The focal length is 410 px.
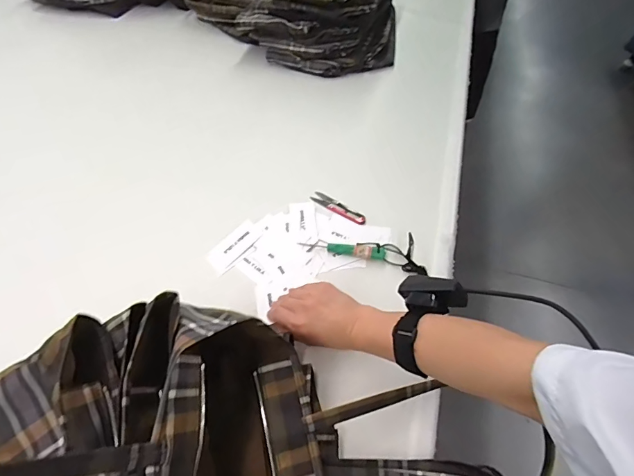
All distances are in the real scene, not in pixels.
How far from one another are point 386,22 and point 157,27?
640mm

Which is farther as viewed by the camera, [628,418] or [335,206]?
[335,206]

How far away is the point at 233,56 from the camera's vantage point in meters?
1.061

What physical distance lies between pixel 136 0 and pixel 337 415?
4.120 ft

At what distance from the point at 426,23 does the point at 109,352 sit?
117.5 centimetres

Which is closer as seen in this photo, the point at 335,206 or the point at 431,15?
the point at 335,206

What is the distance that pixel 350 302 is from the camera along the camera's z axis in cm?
48.9

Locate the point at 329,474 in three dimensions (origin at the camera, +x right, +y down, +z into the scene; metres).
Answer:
(0.013, 0.236, 0.406)

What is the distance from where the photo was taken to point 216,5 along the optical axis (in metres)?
1.093

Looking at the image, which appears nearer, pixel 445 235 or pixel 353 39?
pixel 445 235

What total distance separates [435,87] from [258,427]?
2.742 ft

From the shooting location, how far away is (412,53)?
3.466 ft

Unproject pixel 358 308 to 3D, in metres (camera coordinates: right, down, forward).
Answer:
(0.049, 0.083, 0.482)

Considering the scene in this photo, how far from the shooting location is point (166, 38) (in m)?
1.128

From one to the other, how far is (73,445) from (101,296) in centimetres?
67.3

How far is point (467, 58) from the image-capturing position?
42.54 inches

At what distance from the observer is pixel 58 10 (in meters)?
1.158

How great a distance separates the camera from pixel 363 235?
0.648 m

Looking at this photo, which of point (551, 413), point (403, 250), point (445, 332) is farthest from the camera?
point (403, 250)

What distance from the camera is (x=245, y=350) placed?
0.425 metres

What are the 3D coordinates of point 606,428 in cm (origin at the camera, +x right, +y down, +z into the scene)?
(17.7, 11.6, 24.9)

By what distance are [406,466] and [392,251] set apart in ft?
0.996

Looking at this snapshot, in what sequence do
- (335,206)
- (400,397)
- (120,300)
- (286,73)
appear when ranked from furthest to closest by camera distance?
(286,73), (120,300), (335,206), (400,397)
